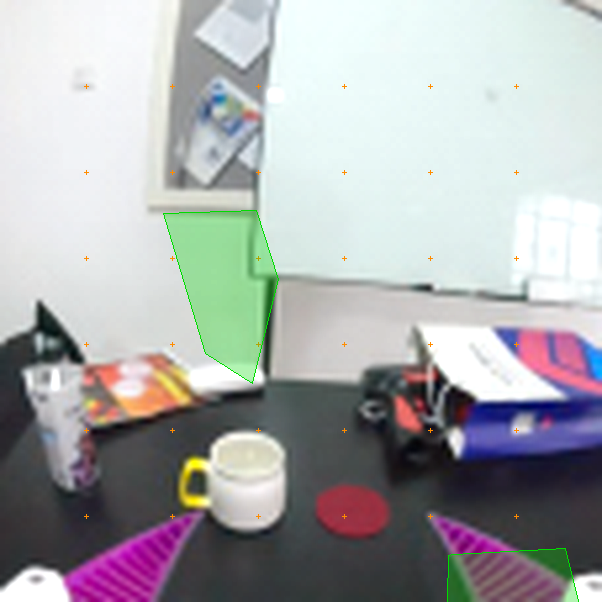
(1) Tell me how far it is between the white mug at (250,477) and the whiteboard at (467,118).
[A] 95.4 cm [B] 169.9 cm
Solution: A
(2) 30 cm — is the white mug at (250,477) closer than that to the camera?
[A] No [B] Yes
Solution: A
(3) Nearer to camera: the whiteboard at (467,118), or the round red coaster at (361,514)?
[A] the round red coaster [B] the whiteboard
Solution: A
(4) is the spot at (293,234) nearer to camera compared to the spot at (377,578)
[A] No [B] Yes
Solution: A
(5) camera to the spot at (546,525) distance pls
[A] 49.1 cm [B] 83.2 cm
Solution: A
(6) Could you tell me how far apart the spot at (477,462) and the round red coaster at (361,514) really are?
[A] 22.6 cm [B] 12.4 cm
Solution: A
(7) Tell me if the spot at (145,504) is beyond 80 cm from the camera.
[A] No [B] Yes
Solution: A
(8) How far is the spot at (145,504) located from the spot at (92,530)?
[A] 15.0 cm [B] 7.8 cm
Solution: B
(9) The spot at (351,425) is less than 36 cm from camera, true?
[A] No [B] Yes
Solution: A
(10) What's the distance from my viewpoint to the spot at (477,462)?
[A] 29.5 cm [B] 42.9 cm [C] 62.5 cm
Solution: C
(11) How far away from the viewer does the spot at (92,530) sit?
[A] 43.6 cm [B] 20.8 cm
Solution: A
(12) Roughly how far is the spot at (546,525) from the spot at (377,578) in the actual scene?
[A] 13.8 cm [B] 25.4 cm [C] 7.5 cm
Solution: B
